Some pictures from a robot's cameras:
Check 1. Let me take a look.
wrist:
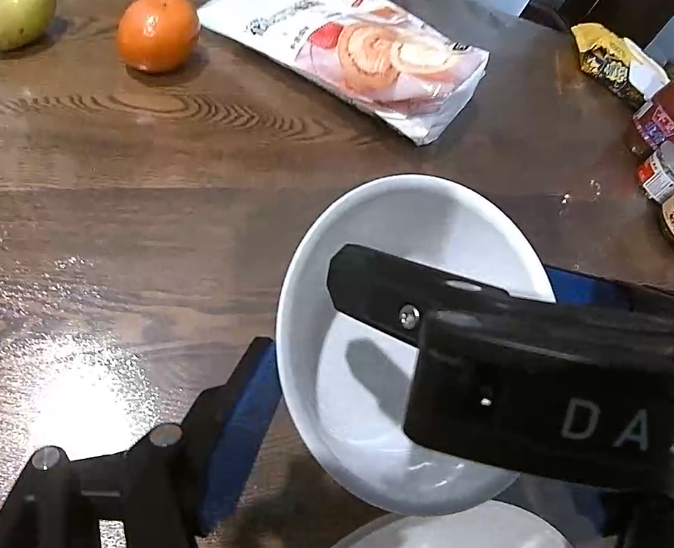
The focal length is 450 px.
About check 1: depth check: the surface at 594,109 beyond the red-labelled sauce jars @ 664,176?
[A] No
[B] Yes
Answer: [B] Yes
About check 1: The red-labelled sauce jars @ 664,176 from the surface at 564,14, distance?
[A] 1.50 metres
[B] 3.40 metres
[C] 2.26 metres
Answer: [B] 3.40 metres
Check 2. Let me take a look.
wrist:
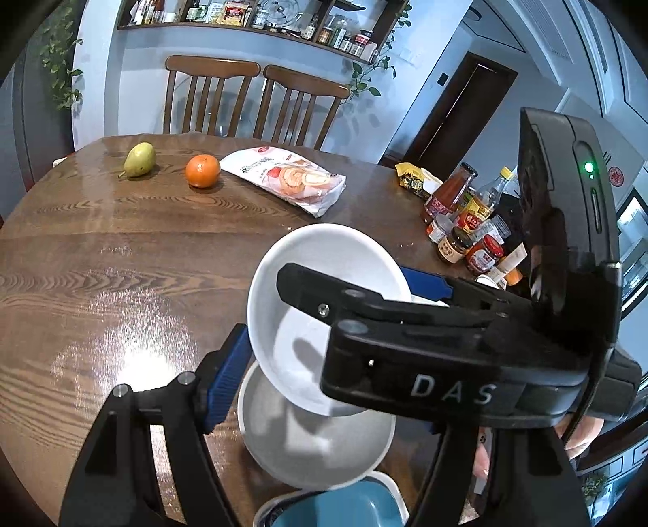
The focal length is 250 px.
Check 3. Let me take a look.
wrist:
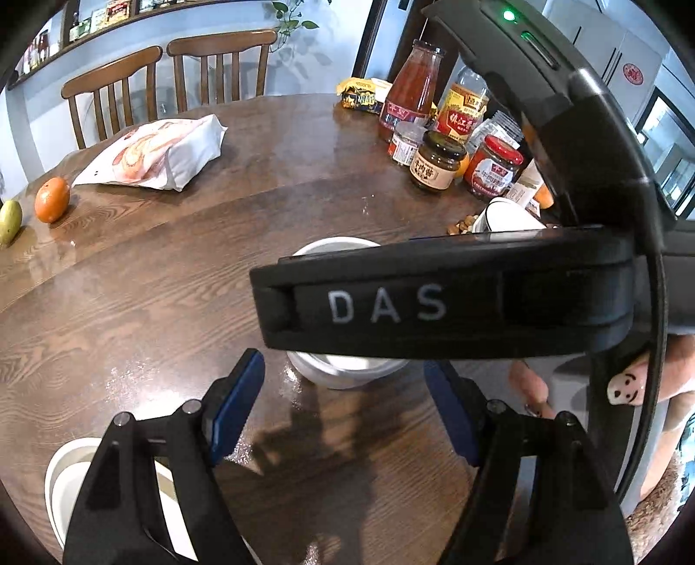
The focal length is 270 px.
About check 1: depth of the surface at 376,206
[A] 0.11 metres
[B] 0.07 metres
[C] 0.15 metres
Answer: [C] 0.15 metres
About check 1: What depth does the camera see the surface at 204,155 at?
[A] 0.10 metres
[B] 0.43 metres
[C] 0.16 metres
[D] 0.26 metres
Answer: [D] 0.26 metres
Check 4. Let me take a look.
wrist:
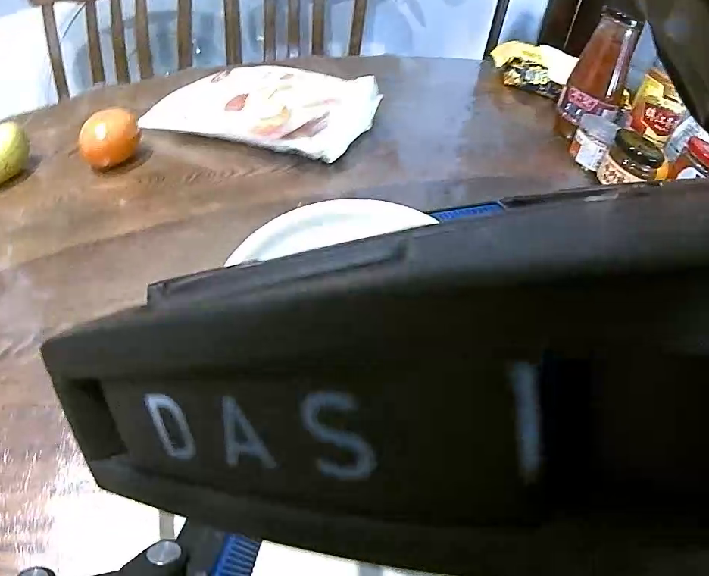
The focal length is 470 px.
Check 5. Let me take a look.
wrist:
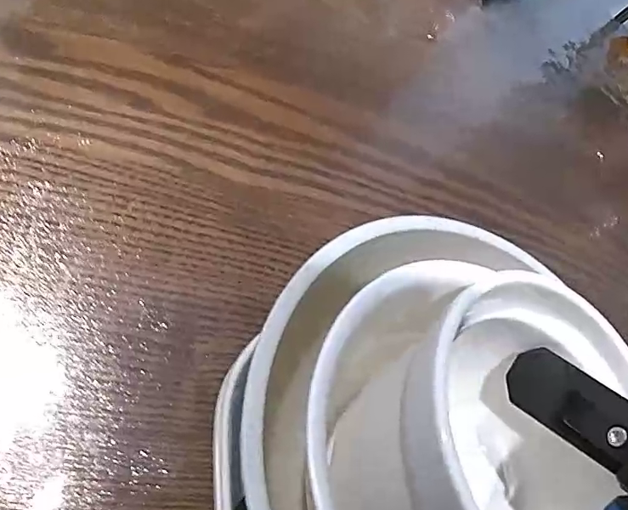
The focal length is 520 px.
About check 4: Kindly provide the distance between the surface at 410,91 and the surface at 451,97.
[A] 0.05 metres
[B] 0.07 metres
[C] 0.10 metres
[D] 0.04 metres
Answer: [A] 0.05 metres
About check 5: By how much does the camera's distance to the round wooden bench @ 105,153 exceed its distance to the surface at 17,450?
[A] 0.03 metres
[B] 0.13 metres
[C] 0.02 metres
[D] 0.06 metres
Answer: [D] 0.06 metres
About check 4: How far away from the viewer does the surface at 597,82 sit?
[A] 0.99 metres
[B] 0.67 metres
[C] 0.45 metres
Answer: [C] 0.45 metres
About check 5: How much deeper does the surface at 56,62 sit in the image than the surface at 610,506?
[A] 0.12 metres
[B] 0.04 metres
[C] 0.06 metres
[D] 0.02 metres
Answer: [A] 0.12 metres
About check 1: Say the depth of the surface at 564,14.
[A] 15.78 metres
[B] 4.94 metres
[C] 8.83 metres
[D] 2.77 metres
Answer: [D] 2.77 metres
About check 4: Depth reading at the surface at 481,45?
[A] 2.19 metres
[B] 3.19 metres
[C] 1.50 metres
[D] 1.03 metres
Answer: [C] 1.50 metres
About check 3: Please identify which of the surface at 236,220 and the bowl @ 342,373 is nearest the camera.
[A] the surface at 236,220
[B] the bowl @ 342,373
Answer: [B] the bowl @ 342,373
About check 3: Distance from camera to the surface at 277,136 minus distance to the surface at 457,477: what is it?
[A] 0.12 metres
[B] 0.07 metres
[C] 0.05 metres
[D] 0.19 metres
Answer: [D] 0.19 metres
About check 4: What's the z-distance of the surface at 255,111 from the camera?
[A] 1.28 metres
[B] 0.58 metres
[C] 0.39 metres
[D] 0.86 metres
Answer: [C] 0.39 metres
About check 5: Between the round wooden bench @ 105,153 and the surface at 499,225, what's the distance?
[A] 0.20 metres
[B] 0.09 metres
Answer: [A] 0.20 metres
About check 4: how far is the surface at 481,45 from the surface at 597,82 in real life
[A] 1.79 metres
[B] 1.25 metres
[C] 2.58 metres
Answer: [B] 1.25 metres
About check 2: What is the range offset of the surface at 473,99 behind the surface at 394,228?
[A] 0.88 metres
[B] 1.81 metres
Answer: [B] 1.81 metres
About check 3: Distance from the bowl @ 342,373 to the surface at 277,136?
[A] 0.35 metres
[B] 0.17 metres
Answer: [A] 0.35 metres
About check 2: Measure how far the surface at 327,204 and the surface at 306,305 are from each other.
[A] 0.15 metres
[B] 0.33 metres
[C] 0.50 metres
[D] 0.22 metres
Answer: [B] 0.33 metres
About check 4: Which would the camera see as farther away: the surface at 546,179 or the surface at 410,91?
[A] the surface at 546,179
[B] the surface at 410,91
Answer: [B] the surface at 410,91
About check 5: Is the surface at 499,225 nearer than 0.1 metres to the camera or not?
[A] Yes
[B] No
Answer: [B] No
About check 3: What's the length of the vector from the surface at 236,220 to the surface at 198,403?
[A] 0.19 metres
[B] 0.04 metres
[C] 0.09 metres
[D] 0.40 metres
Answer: [A] 0.19 metres
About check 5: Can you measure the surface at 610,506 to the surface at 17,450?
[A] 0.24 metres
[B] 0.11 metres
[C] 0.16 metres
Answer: [C] 0.16 metres
